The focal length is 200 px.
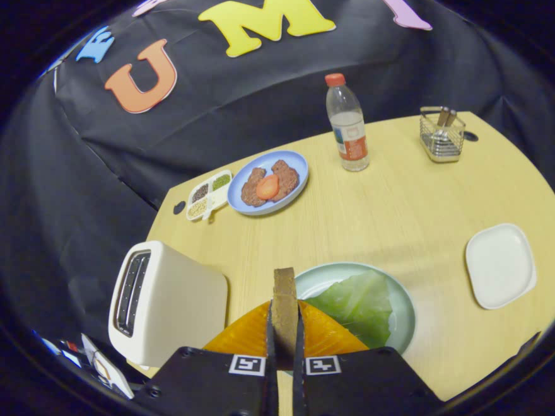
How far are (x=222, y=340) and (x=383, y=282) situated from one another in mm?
221

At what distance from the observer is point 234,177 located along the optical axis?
1.697ft

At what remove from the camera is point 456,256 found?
0.20m

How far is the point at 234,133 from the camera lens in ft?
2.23

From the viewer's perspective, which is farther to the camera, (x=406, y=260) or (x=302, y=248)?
(x=302, y=248)

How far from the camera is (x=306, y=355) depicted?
0.07 m

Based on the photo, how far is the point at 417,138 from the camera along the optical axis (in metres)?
0.41

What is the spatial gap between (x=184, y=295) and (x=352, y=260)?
0.25 m

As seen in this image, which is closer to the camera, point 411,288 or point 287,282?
point 287,282

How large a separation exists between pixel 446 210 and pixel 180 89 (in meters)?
0.83

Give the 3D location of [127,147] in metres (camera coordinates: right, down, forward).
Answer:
(-0.642, -0.299, 0.649)

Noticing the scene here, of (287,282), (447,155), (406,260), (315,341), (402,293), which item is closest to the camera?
(315,341)

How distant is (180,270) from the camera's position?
0.24m

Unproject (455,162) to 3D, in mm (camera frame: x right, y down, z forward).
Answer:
(391, -123, 306)

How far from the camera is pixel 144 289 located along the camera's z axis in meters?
0.18

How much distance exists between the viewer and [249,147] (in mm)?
723

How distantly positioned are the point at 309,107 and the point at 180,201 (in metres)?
0.56

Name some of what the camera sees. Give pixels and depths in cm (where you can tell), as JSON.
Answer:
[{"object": "empty white tray", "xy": [500, 266]}, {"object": "pale green plate", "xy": [405, 312], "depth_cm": 18.2}, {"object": "leafy greens", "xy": [361, 302], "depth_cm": 21.6}, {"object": "wooden table", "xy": [396, 217], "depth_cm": 30.2}]
